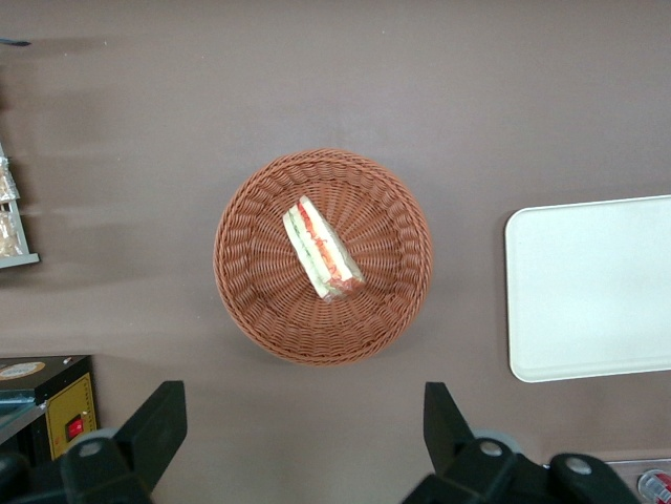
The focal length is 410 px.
From the camera, how far is pixel (153, 459)? Use centimetres. Answer in a sentence.
It's about 12.2 cm away.

What is the distance between pixel (156, 29) and pixel (505, 422), measured point to point? Use centimetres. Tell me briefly.
About 77.4 cm.

What's the straight distance from pixel (320, 86) over to pixel (148, 285)? Use centimetres. Tell me briefly.
approx 38.3 cm

